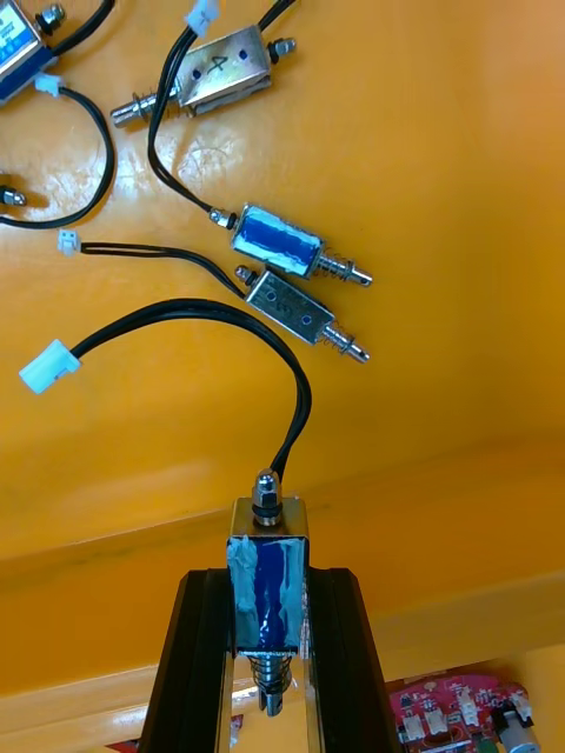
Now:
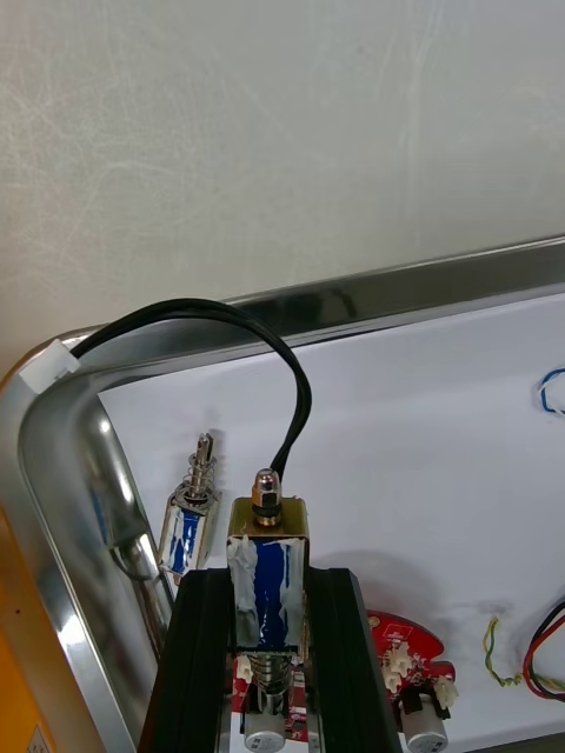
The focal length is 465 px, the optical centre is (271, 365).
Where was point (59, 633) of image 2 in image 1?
out of view
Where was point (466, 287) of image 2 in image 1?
out of view
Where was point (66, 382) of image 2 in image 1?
out of view
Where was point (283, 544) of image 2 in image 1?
moved
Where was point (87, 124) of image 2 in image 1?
out of view
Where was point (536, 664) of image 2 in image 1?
out of view
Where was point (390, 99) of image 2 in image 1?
out of view
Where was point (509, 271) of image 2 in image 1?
out of view
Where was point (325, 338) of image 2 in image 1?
out of view
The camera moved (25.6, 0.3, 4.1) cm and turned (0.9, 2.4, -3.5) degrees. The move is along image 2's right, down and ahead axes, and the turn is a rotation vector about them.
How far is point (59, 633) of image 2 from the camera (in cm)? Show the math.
Same point in image 1: out of view, so can't triangulate
Estimated depth ≈ 14.8 cm
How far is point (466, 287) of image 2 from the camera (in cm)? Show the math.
Same point in image 1: out of view, so can't triangulate
Estimated depth ≈ 12.2 cm
